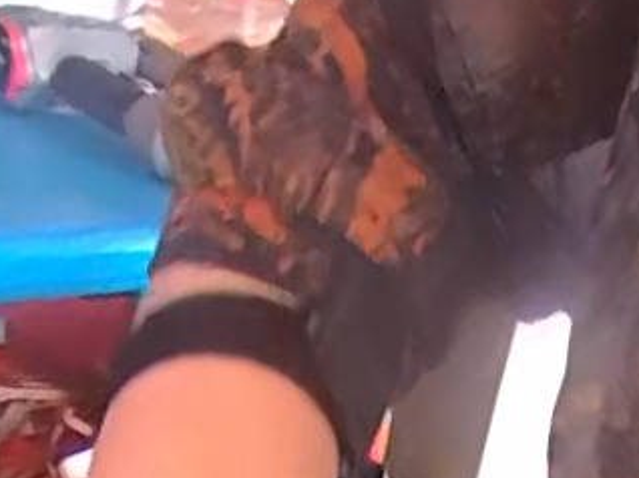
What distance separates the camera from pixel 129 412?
26.8 centimetres

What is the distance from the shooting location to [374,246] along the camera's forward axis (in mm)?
298

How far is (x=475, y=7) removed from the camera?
0.970ft

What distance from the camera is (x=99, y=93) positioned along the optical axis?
81.3 centimetres

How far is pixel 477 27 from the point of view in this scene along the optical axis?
0.297m

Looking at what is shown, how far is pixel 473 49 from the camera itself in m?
0.299

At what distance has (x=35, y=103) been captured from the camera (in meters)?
0.805

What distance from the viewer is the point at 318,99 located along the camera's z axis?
301 millimetres

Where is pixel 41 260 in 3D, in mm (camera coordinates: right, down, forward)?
(-152, 12, 645)

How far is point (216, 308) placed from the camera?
275 millimetres

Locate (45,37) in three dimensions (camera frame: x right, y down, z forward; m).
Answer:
(-0.185, -0.136, 0.811)
